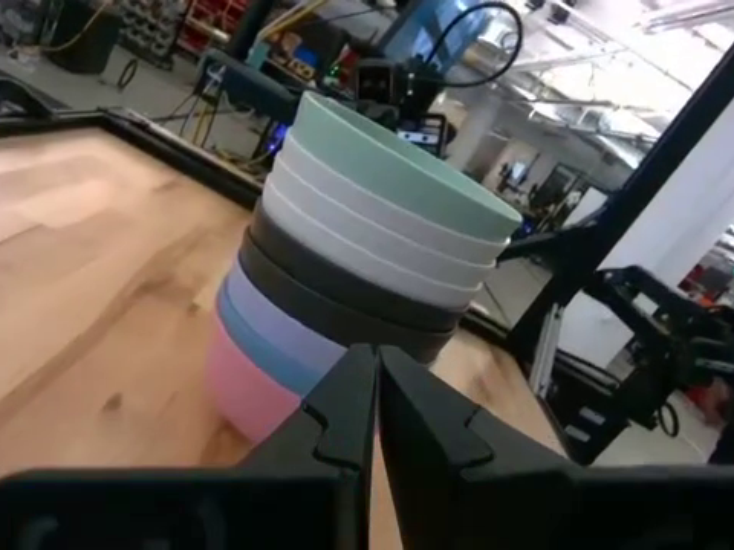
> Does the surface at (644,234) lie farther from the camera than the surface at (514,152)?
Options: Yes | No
No
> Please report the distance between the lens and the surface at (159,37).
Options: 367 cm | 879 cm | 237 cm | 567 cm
367 cm
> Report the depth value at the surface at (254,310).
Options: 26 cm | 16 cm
26 cm
